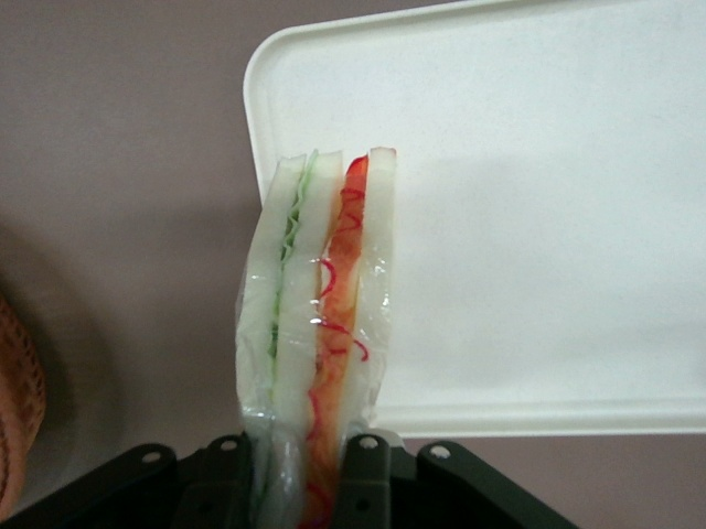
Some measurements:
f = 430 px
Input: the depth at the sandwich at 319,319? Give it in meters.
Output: 0.131 m
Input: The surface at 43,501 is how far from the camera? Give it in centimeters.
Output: 9.2 cm
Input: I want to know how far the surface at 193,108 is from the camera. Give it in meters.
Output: 0.268 m
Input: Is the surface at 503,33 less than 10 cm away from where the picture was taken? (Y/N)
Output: N
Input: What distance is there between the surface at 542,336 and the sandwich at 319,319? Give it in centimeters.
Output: 20.4 cm
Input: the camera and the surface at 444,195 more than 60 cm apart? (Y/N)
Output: N
